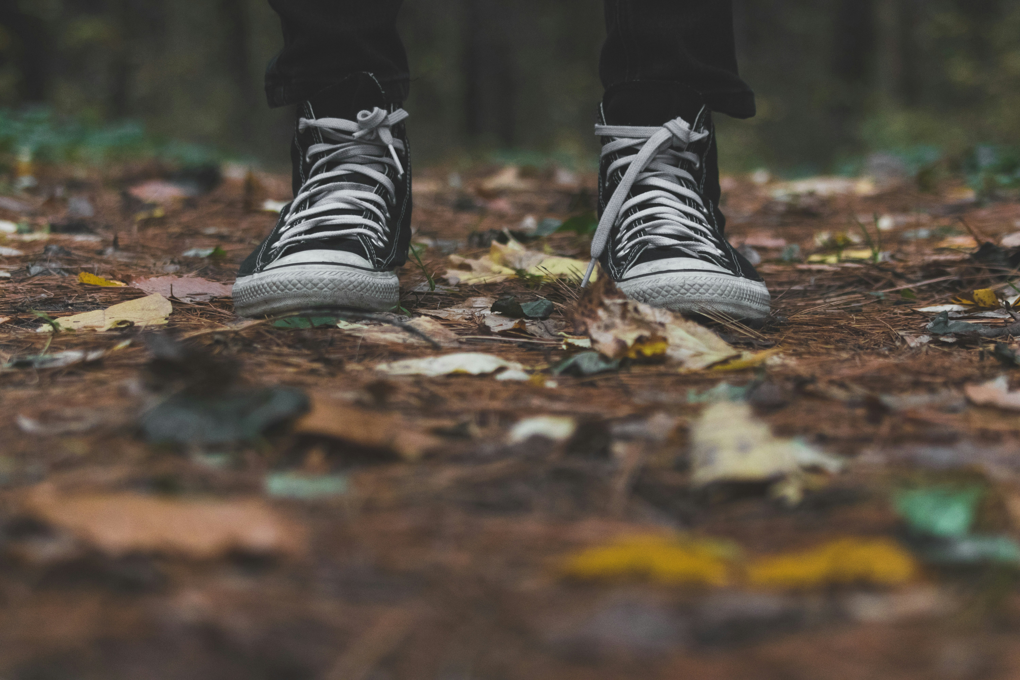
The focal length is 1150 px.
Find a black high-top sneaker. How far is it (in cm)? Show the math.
Position in the image: (338, 210)
Endpoints: (303, 308), (378, 84)
Size in pixels = √((378 − 303)² + (308 − 84)²) = 236 px
Real size ≈ 16.1 cm
Depth = focal length × real size ÷ size in pixels = 1150 × 16.1 ÷ 236 = 78.5 cm
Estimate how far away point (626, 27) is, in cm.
78.1
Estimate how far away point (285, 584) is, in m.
0.456
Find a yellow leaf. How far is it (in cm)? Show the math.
Position in the image: (657, 560)
Endpoints: (563, 566), (734, 556)
Size in pixels = √((734 − 563)² + (566 − 556)²) = 171 px
Real size ≈ 6.8 cm
Depth = focal length × real size ÷ size in pixels = 1150 × 6.8 ÷ 171 = 45.7 cm
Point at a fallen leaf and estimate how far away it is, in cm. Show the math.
Position in the image: (166, 523)
Endpoints: (25, 509), (305, 539)
Size in pixels = √((305 − 25)² + (539 − 509)²) = 282 px
Real size ≈ 11.4 cm
Depth = focal length × real size ÷ size in pixels = 1150 × 11.4 ÷ 282 = 46.5 cm
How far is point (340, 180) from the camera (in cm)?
79.7
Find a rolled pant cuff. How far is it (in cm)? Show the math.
Position in the image: (316, 86)
Endpoints: (265, 93), (410, 87)
Size in pixels = √((410 − 265)² + (93 − 87)²) = 145 px
Real size ≈ 10.1 cm
Depth = focal length × real size ÷ size in pixels = 1150 × 10.1 ÷ 145 = 80.1 cm
